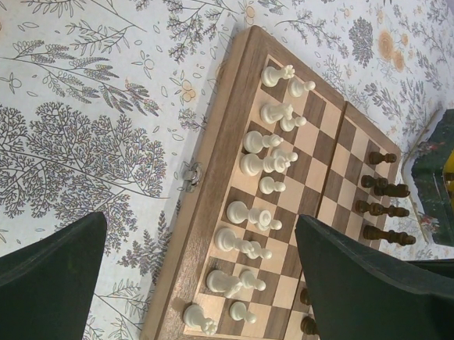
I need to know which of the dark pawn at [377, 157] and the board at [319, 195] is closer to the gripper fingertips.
The board

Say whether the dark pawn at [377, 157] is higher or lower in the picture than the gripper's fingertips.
Higher

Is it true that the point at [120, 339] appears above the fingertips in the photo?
No

